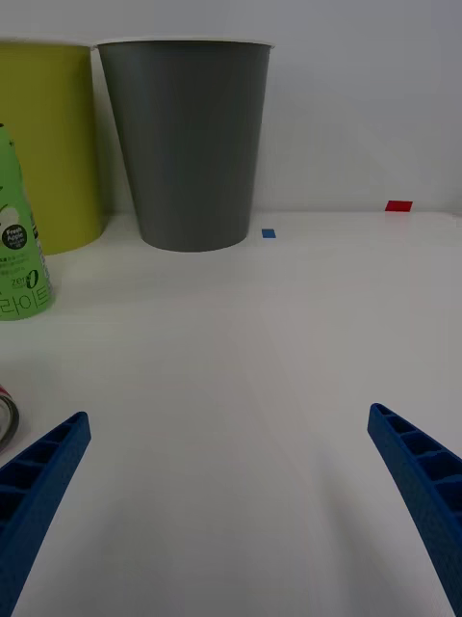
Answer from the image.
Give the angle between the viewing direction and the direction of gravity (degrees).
59

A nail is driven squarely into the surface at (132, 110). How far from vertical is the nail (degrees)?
83

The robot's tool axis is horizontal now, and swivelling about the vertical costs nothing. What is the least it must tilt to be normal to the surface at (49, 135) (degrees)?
9

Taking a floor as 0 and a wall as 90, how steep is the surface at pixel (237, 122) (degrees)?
81

